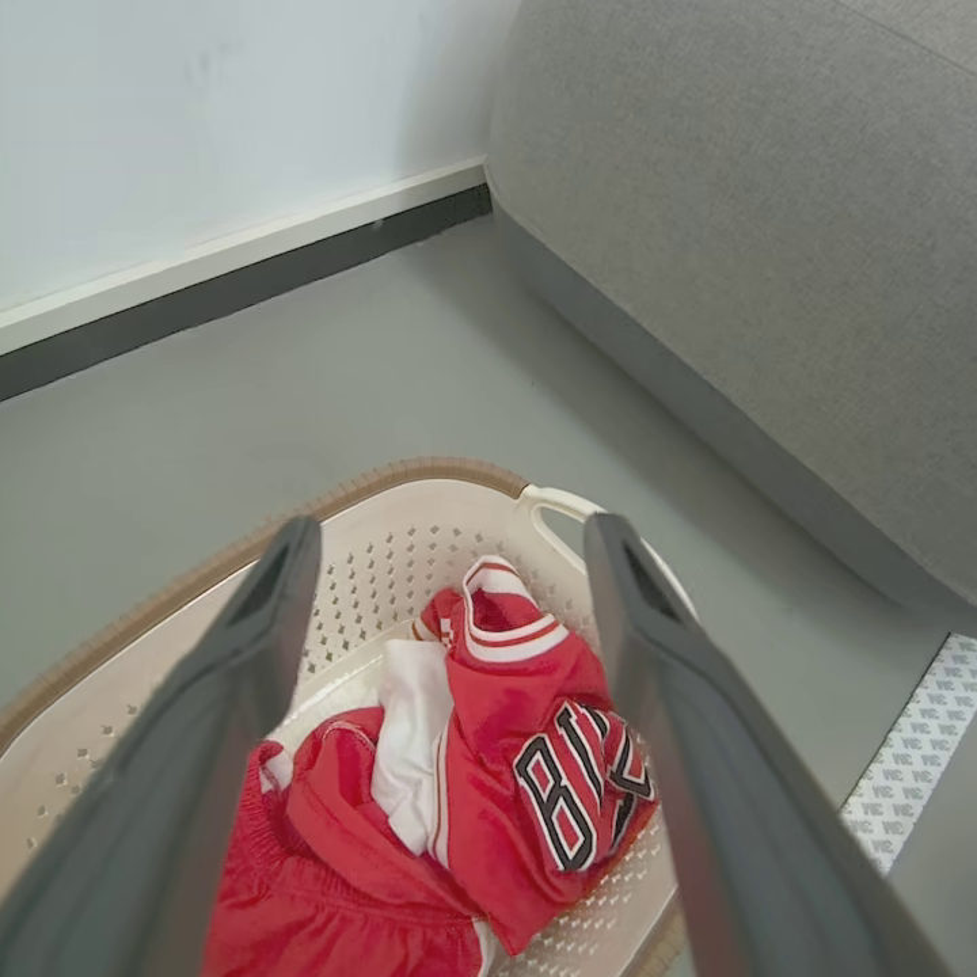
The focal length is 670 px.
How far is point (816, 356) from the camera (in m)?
0.40
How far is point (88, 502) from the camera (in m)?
0.47
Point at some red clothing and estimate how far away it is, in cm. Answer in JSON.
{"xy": [525, 760], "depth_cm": 32.4}
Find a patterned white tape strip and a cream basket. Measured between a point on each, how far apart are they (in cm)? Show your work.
Patterned white tape strip: at (922, 748), depth ~ 43.5 cm
Cream basket: at (419, 524), depth ~ 36.8 cm
Difference in the image plane ~ 36.7 cm
Depth difference = 43.5 - 36.8 = 6.7 cm
Total distance = sqrt(difference in the image plane**2 + depth difference**2) = sqrt(36.7**2 + 6.7**2) = 37.3 cm
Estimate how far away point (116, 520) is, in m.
0.46
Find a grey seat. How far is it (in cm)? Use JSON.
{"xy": [934, 273], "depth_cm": 33.1}
